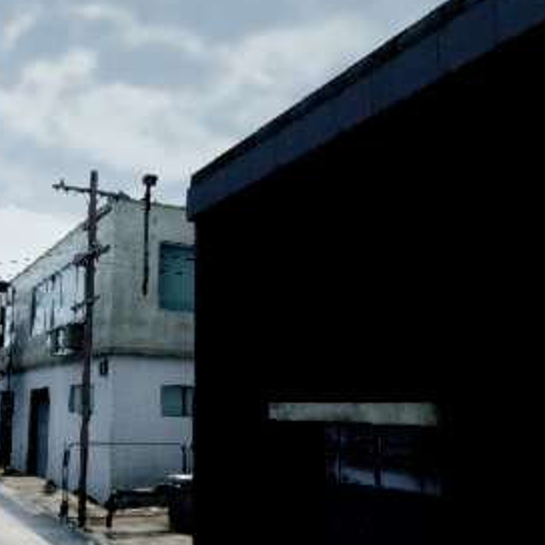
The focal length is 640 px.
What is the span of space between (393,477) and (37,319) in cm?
2432

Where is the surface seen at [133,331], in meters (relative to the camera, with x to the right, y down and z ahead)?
(-4.58, 1.96, 20.11)

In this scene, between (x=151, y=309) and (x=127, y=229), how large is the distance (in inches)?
108

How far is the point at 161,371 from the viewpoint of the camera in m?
20.6

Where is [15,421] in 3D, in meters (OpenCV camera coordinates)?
(-12.98, 7.59, 29.90)

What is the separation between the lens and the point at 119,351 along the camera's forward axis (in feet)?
64.6

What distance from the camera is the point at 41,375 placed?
2667 centimetres

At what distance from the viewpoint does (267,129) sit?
369 inches

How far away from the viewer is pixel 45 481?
25197 millimetres

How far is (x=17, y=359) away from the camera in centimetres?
3014

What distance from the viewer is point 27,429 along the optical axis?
91.2 feet

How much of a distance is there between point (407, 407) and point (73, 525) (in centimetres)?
1268

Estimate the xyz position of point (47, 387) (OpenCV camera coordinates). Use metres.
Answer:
(-9.85, 5.08, 26.21)

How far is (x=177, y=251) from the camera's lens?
860 inches

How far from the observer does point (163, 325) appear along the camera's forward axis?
20.8 metres
